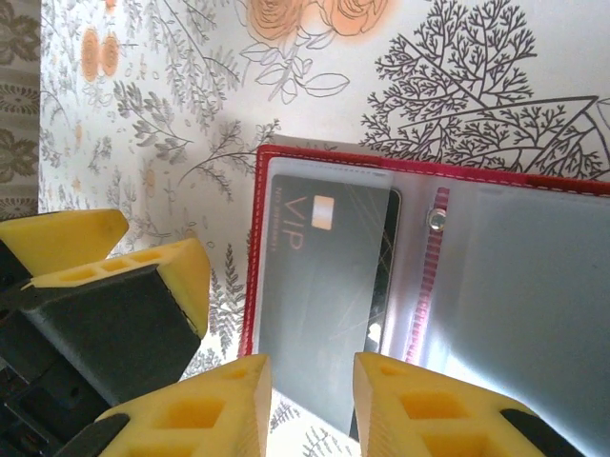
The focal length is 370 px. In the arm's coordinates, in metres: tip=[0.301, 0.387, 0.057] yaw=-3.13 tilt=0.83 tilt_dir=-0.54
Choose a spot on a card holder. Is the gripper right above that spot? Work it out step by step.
Card holder: at (253, 287)
Where the gripper would land: (389, 333)
Offset right in the picture ≈ -0.068 m
Offset up in the picture ≈ 0.007 m
Picture right, in the arm's axes = (cos(yaw), sin(yaw)) = (cos(-3.13), sin(-3.13)) = (-1.000, -0.012)
Picture up, in the arm's axes = (-sin(yaw), cos(yaw)) = (0.012, -1.000)
Move = offset right × picture right + offset up × picture up = -0.068 × (-1.000, -0.012) + 0.007 × (0.012, -1.000) = (0.068, -0.006) m
Goal = tip + move = (0.301, 0.387) + (0.068, -0.006) = (0.369, 0.381) m
Length of the move = √(0.068² + (-0.006)²) = 0.068 m
Lined up (within 0.02 m)? 0.068 ≥ 0.02, so no
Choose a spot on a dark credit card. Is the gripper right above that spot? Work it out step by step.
Dark credit card: at (324, 287)
Where the gripper would land: (389, 333)
Offset right in the picture ≈ -0.026 m
Offset up in the picture ≈ 0.012 m
Picture right, in the arm's axes = (cos(yaw), sin(yaw)) = (cos(-3.13), sin(-3.13)) = (-1.000, -0.012)
Picture up, in the arm's axes = (-sin(yaw), cos(yaw)) = (0.012, -1.000)
Move = offset right × picture right + offset up × picture up = -0.026 × (-1.000, -0.012) + 0.012 × (0.012, -1.000) = (0.026, -0.012) m
Goal = tip + move = (0.301, 0.387) + (0.026, -0.012) = (0.327, 0.375) m
Length of the move = √(0.026² + (-0.012)²) = 0.029 m
Lined up (within 0.02 m)? 0.029 ≥ 0.02, so no
